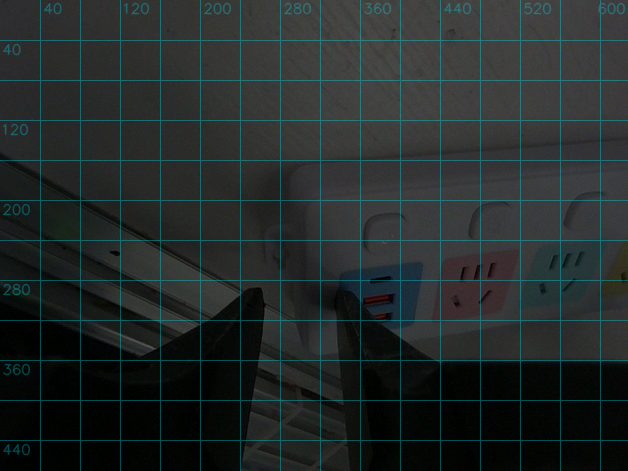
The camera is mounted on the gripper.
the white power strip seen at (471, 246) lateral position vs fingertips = right: 3 in
